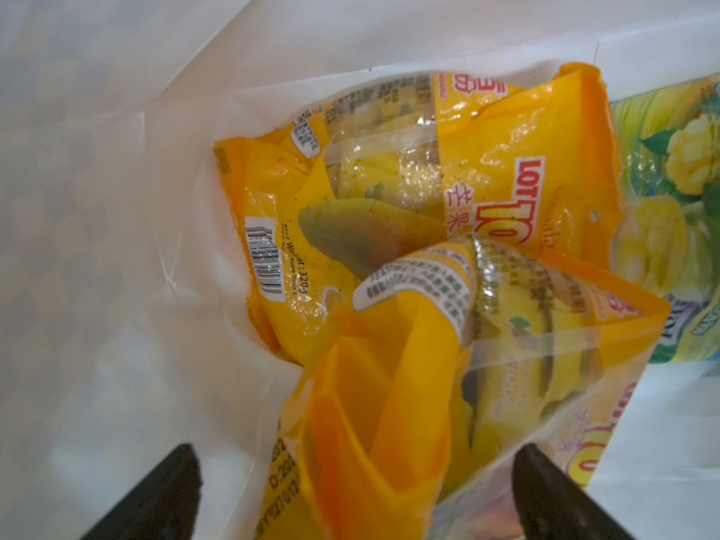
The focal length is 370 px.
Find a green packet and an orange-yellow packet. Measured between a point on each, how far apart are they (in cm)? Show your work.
Green packet: at (704, 241), depth ≈ 16.2 cm
Orange-yellow packet: at (429, 158), depth ≈ 14.9 cm
Offset across the image ≈ 12.5 cm
Depth offset = 16.2 - 14.9 = 1.3 cm
Total distance = sqrt(offset across the image^2 + depth offset^2) = sqrt(12.5^2 + 1.3^2) = 12.6 cm
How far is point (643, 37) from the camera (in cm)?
15.1
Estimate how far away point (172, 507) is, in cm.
8.1
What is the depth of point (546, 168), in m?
0.141
